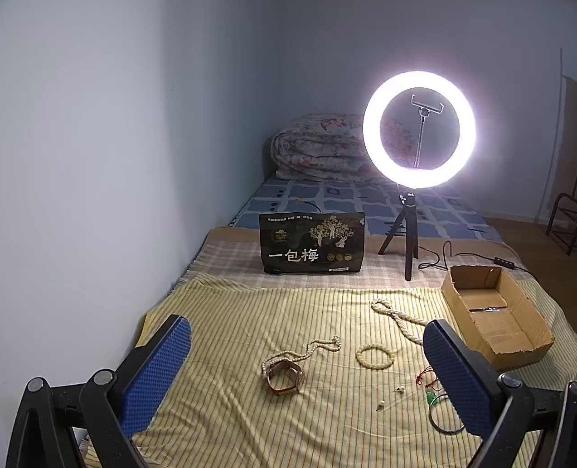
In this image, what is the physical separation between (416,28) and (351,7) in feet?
1.456

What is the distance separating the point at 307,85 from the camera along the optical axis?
5.250 feet

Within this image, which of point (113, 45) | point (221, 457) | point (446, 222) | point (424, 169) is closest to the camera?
point (221, 457)

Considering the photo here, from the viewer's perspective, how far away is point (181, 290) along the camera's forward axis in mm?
576

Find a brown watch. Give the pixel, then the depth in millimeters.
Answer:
[284, 377], 400 millimeters

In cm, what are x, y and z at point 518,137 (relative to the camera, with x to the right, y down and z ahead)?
(171.0, -74.5, 147.6)

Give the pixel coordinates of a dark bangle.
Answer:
[442, 420]

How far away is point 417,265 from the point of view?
2.221 feet

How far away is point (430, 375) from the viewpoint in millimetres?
374

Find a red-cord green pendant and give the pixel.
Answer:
[429, 393]

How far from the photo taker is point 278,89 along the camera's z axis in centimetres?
152.3

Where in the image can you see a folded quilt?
(317, 149)

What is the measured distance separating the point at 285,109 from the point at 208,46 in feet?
3.625

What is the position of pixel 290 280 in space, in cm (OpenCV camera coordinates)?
(0.5, 10.7, 63.2)

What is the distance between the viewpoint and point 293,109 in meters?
1.677

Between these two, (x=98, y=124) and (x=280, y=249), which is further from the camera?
(x=280, y=249)

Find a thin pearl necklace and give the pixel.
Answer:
[312,348]

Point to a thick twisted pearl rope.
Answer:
(399,316)

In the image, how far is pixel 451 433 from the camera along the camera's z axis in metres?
0.272

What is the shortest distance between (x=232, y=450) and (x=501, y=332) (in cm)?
53.5

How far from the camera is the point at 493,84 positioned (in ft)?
4.455

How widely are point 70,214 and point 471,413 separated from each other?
1.494 ft

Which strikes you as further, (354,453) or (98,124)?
(98,124)
